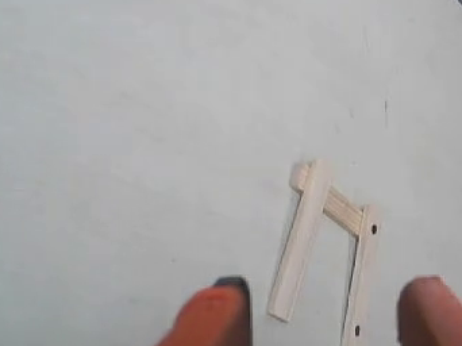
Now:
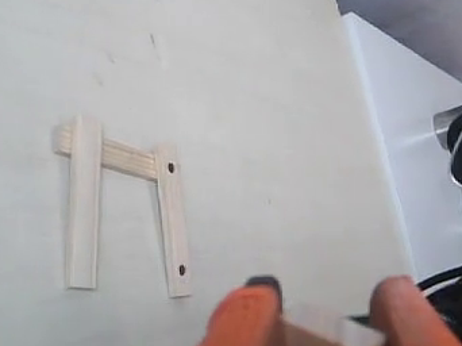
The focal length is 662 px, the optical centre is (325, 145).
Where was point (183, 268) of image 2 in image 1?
[358, 329]
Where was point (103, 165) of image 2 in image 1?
[324, 209]
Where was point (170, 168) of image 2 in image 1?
[373, 229]
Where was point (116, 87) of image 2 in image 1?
[349, 141]
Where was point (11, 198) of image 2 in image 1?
[250, 217]
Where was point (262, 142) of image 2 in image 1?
[449, 228]
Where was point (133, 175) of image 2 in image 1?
[342, 226]
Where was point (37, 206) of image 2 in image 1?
[266, 230]
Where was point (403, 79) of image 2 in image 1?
out of view
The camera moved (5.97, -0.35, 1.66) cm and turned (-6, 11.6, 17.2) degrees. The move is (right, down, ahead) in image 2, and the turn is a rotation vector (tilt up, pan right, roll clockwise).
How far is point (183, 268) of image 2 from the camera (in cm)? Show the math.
Same point in image 1: (358, 329)
Lens distortion: small
Without the rotation = (358, 329) rotated by (6, -11.6, -17.2) degrees = (268, 260)
Disparity in x = 268 − 183 = 85 px
Pixels from centre = 268 − 325 = -57 px
Depth = (focal length × move right − pixels from centre × move ahead) ÷ disparity = (662 × 5.97 − (-57) × 1.66) ÷ 85 = (3952.14 − (-94.62)) ÷ 85 = 4046.76 ÷ 85 = 47.6 cm
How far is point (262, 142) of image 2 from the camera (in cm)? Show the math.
Same point in image 1: (449, 228)
Lens distortion: small
Without the rotation = (449, 228) rotated by (6, -11.6, -17.2) degrees = (323, 139)
Disparity in x = 323 − 262 = 61 px
Pixels from centre = 323 − 325 = -2 px
Depth = (focal length × move right − pixels from centre × move ahead) ÷ disparity = (662 × 5.97 − (-2) × 1.66) ÷ 61 = (3952.14 − (-3.32)) ÷ 61 = 3955.46 ÷ 61 = 64.8 cm
